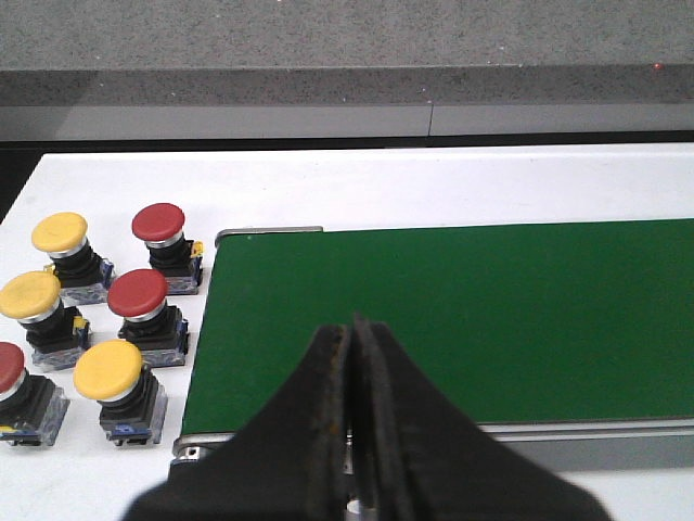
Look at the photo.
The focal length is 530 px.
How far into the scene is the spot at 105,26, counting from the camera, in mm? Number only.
556
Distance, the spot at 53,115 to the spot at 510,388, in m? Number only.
0.504
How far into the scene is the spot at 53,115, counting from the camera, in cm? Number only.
54.4
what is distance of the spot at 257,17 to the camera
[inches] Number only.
22.4
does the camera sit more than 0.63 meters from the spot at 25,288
no
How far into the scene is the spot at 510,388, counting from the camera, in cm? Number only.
30.1
